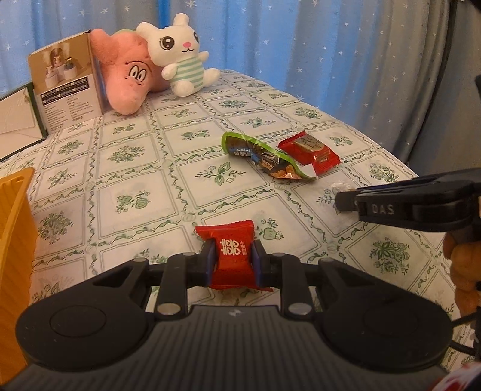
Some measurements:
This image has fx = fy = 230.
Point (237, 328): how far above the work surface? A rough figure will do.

Its height is 10 cm.

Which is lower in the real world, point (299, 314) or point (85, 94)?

Point (85, 94) is lower.

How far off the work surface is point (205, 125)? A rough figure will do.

Its height is 0 cm.

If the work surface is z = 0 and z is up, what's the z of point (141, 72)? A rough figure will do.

Its height is 6 cm.

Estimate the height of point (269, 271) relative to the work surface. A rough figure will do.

It's 7 cm up.

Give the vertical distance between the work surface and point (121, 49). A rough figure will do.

It's 12 cm up.

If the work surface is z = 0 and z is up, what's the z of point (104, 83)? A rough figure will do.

Its height is 5 cm.

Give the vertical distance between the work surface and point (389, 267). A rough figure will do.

It's 0 cm up.

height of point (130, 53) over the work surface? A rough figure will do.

It's 11 cm up.

